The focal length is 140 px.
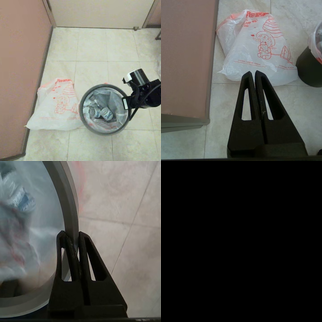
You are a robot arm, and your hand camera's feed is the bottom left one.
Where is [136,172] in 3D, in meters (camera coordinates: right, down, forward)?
(0.161, -0.202, 0.437)

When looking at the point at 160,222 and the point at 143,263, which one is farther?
the point at 143,263

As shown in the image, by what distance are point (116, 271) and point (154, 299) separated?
1.012 feet

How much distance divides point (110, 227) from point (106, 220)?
0.03 m

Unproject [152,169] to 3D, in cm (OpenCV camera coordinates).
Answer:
(20.7, -21.0, 43.9)

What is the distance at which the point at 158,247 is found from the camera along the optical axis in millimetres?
600

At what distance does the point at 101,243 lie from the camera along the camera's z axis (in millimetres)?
551

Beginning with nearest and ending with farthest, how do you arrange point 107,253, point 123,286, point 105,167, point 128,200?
point 105,167
point 128,200
point 107,253
point 123,286

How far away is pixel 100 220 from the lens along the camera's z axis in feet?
1.65

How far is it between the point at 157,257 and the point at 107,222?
286 millimetres

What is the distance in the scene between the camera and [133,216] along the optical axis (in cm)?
51.4

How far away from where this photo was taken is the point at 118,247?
572mm

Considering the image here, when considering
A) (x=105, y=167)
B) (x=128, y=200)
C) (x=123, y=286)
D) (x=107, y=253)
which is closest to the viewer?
(x=105, y=167)

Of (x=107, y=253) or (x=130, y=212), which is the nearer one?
(x=130, y=212)

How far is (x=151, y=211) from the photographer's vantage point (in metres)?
0.51

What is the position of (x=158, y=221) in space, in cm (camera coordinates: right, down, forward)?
(27.3, -7.0, 53.8)

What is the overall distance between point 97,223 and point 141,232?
0.567ft

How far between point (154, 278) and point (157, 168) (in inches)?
18.52

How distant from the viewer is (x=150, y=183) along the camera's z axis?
46.0 centimetres

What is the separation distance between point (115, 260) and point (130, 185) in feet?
0.95

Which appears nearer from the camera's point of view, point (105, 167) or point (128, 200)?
point (105, 167)

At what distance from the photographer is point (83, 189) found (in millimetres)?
439

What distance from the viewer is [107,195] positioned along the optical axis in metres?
0.46
